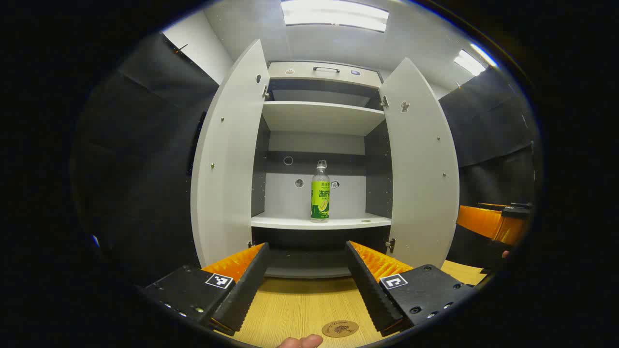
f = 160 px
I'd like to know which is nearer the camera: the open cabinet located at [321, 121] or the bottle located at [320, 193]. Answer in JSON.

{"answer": "bottle"}

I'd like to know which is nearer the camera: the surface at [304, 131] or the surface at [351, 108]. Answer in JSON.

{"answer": "surface at [351, 108]"}

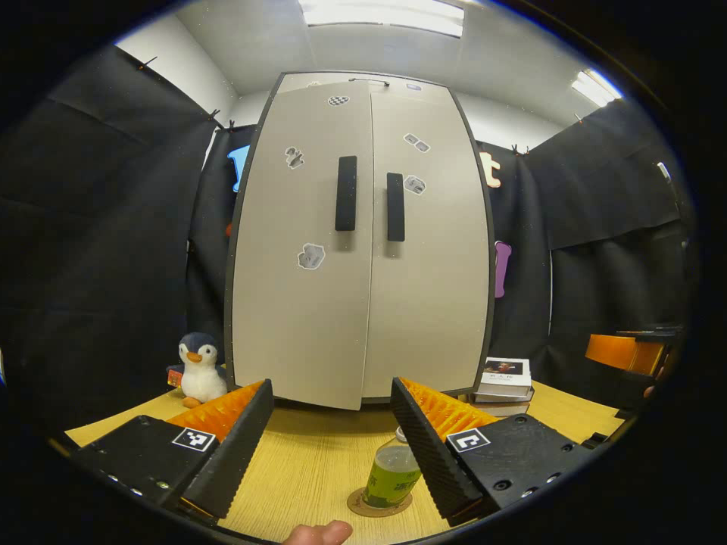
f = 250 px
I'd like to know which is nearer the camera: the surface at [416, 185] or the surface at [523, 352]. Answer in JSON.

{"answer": "surface at [416, 185]"}

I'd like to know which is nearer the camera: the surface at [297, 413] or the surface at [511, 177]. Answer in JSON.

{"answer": "surface at [297, 413]"}

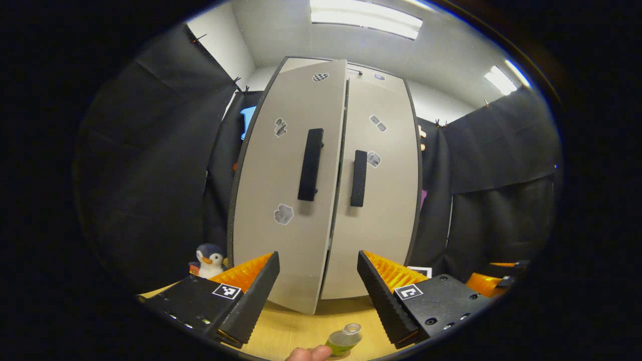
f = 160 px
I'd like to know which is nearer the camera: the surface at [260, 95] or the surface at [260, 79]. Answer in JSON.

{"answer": "surface at [260, 95]"}

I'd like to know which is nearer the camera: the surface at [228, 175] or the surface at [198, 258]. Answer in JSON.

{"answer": "surface at [198, 258]"}

